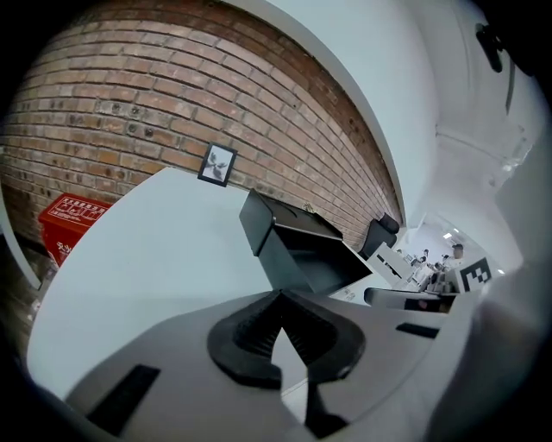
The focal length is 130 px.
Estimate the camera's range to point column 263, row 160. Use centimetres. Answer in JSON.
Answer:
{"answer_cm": 52.9}
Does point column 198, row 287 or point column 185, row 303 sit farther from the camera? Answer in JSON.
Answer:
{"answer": "point column 198, row 287"}
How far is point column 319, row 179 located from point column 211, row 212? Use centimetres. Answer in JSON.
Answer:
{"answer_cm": 62.5}
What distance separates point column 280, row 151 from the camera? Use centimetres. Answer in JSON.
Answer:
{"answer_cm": 53.7}
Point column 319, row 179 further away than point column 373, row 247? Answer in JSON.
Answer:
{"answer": false}
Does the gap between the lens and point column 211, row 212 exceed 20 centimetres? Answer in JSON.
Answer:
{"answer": true}
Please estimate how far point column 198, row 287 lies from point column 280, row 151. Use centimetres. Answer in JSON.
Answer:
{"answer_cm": 57.6}
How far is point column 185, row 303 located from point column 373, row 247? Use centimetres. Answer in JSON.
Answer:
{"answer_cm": 171.2}
